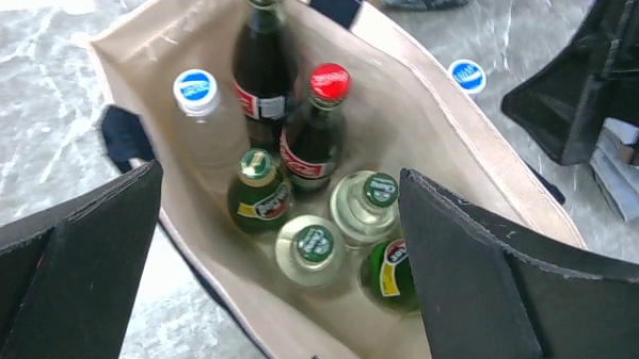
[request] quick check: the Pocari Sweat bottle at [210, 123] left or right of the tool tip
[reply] From what I can see, left.
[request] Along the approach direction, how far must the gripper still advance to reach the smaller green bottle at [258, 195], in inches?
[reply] The smaller green bottle at [258, 195]: 3.6 in.
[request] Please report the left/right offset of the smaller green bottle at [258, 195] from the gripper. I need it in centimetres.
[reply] Close to 2.6 cm to the left.
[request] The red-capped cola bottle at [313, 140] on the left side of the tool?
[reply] No
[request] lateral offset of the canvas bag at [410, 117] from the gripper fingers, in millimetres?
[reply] That's 95 mm to the right.
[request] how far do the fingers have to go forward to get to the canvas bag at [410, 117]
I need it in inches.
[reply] 5.5 in.
